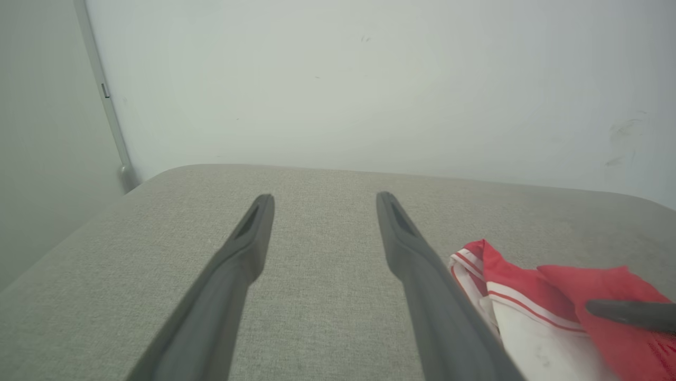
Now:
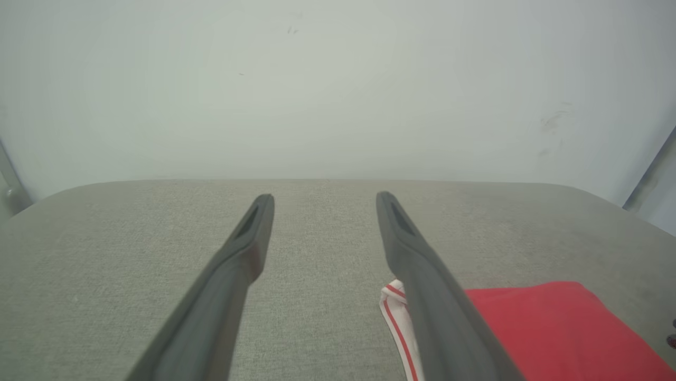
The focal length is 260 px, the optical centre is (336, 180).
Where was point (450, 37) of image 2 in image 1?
[517, 42]
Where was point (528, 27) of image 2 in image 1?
[599, 32]
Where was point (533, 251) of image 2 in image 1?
[594, 248]
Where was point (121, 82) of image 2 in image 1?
[219, 82]
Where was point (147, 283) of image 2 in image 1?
hidden
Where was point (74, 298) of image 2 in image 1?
[206, 241]
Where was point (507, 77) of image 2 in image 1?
[575, 82]
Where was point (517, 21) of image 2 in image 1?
[588, 27]
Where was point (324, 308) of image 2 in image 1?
hidden
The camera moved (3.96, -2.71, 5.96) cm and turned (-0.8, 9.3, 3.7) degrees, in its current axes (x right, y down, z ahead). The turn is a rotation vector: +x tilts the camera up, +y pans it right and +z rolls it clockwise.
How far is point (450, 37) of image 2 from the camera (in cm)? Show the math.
Same point in image 1: (517, 42)
Lens distortion: small
Corrected for the turn = (517, 42) rotated by (0.8, -9.3, -3.7) degrees = (453, 41)
Parallax in y = 41 - 37 = 4 px, too small to triangulate
Estimated depth ≈ 58.1 cm
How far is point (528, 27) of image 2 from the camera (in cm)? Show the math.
Same point in image 1: (599, 32)
Lens distortion: too large to triangulate
Estimated depth ≈ 59.7 cm
